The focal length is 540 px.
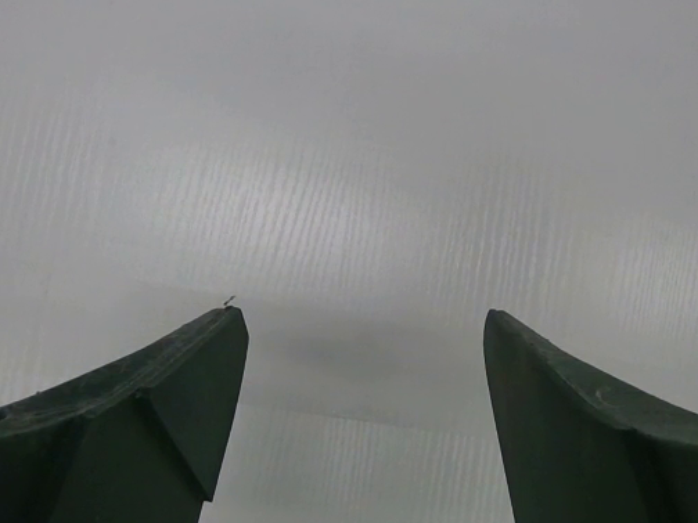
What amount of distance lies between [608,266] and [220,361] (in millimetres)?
220

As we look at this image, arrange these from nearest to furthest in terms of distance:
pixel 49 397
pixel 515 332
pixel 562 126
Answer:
pixel 49 397, pixel 515 332, pixel 562 126

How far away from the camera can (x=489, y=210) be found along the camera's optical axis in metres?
0.269

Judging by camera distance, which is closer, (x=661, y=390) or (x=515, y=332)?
(x=515, y=332)

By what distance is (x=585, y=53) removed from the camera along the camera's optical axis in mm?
276

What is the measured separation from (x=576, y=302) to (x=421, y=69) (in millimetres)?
141

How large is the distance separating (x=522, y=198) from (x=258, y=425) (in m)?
0.170

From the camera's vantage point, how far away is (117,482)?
81 mm

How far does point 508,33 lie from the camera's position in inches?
10.74

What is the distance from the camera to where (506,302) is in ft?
0.880

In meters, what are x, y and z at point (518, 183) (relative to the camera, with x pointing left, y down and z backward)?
(-0.085, -0.040, -0.271)

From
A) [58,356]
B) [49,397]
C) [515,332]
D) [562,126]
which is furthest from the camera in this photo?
[562,126]

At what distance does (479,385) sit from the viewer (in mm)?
266

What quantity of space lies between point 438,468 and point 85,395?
21.1 cm

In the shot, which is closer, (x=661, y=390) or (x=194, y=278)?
(x=194, y=278)

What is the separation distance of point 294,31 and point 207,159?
0.076 m

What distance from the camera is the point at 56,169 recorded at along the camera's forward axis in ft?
0.825

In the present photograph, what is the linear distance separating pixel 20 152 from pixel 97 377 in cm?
19.9

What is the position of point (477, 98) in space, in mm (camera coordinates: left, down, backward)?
(-64, -82, -270)

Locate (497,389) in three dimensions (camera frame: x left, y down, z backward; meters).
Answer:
(-0.035, 0.031, -0.129)

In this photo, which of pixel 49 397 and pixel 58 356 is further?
pixel 58 356

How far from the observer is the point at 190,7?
0.260 metres

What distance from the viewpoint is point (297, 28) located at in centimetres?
26.3
